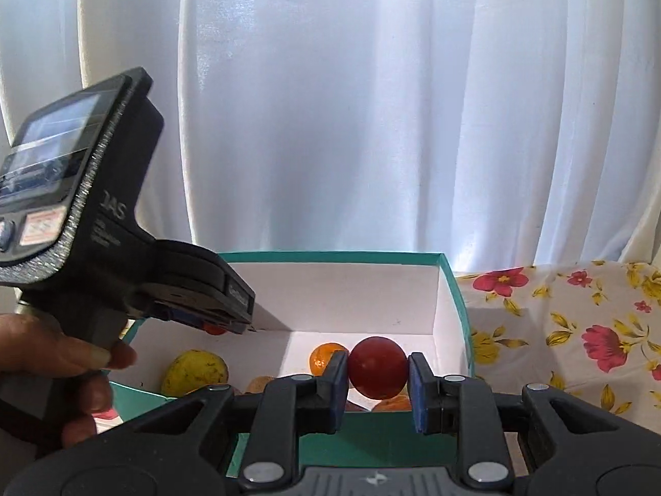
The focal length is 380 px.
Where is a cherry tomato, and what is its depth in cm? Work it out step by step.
Pixel: (377, 363)
Edge pixels: (378, 336), (378, 399)
Apparent size = 399 − 336 = 63 px
Physical size ≈ 2.4 cm
Depth = focal length × physical size / apparent size = 380 × 2.4 / 63 = 14.5 cm
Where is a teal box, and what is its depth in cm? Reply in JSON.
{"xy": [312, 298], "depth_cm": 43.3}
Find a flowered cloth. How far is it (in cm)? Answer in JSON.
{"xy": [599, 331], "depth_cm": 44.0}
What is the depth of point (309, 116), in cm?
42.4
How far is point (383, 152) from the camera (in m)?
0.460
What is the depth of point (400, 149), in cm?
45.7
